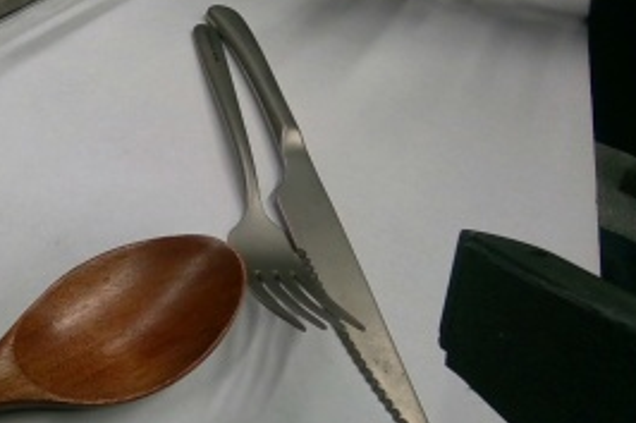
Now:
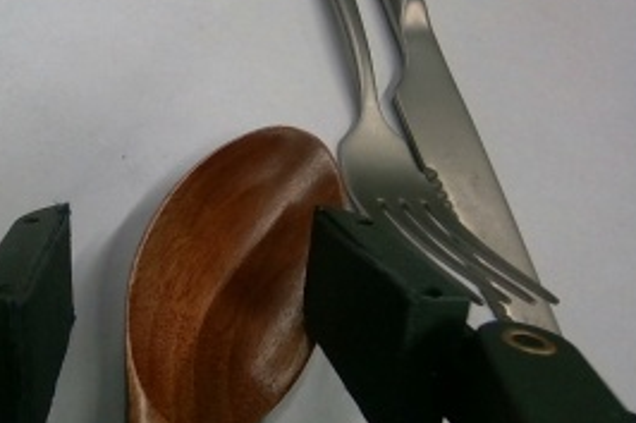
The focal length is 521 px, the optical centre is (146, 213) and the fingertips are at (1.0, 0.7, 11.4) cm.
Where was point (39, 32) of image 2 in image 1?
[0, 155]
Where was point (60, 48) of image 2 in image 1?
[16, 167]
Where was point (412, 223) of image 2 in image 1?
[283, 289]
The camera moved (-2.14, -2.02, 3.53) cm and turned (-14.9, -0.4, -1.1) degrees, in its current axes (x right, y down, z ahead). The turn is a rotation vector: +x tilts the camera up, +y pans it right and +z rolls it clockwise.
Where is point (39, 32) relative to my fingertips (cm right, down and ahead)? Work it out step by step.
Match in image 1: (0, 155)
Lens distortion: small
Without the rotation = (0, 155) rotated by (14.9, 0.4, 1.1) degrees = (-3, 8)
Shift in x = -3 - 39 = -42 px
Pixels from centre = -3 - 146 = -149 px
Depth = (focal length * move right - pixels from centre * move ahead) / shift = (521 * (-2.14) - (-149) * 3.53) / (-42) = (-1114.94 - (-525.97)) / (-42) = -588.97 / (-42) = 14.0 cm
Right of the camera = (x - centre x) * depth / focal length = (39 - 146) * 14.0 / 521 = -2.9 cm
Down from the camera = (y - centre y) * depth / focal length = (32 - 213) * 14.0 / 521 = -4.9 cm
From the fingertips = (right, down, depth) - fingertips = (-2.9, -4.9, 14.0) - (1.0, 0.7, 11.4) = (-3.9, -5.6, 2.6) cm
Between the fingers? no
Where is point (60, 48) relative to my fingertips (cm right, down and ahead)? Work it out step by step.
Match in image 1: (16, 167)
Lens distortion: small
Without the rotation = (16, 167) rotated by (14.9, 0.4, 1.1) degrees = (14, 21)
Shift in x = 14 - 60 = -46 px
Pixels from centre = 14 - 146 = -132 px
Depth = (focal length * move right - pixels from centre * move ahead) / shift = (521 * (-2.14) - (-132) * 3.53) / (-46) = (-1114.94 - (-465.96)) / (-46) = -648.98 / (-46) = 14.1 cm
Right of the camera = (x - centre x) * depth / focal length = (60 - 146) * 14.1 / 521 = -2.3 cm
Down from the camera = (y - centre y) * depth / focal length = (48 - 213) * 14.1 / 521 = -4.5 cm
From the fingertips = (right, down, depth) - fingertips = (-2.3, -4.5, 14.1) - (1.0, 0.7, 11.4) = (-3.3, -5.2, 2.7) cm
Between the fingers? no
